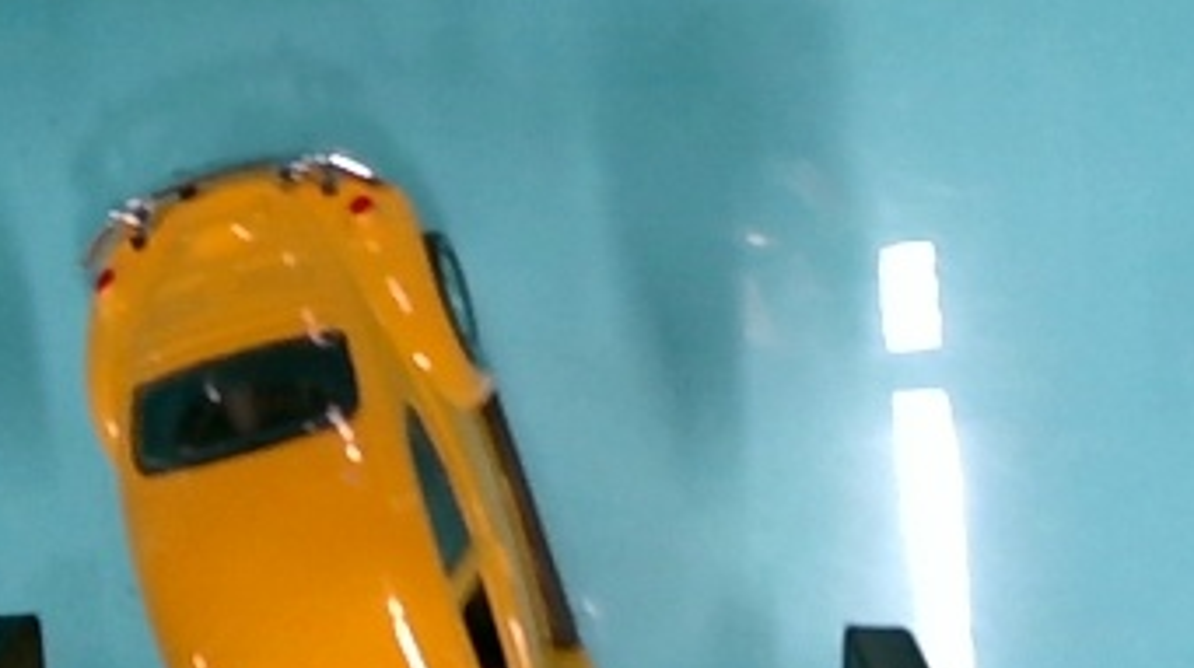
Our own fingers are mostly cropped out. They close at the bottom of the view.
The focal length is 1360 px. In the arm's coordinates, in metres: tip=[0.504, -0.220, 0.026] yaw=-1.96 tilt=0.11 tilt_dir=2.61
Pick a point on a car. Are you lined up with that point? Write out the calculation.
Car: at (344, 543)
Where the gripper would land: (454, 655)
Offset right in the image ≈ -0.010 m
Offset up in the image ≈ 0.024 m
Image right, in the arm's axes = (cos(yaw), sin(yaw)) = (cos(-1.96), sin(-1.96)) = (-0.379, -0.925)
Image up, in the arm's axes = (-sin(yaw), cos(yaw)) = (0.925, -0.379)
Move = offset right · image right + offset up · image up = -0.010 · (-0.379, -0.925) + 0.024 · (0.925, -0.379) = (0.026, 0.000) m
Goal = tip + move = (0.504, -0.220) + (0.026, 0.000) = (0.530, -0.220) m
Distance to move = √(0.026² + 0.000²) = 0.026 m
Lined up (within 0.02 m)? 0.026 ≥ 0.02, so no
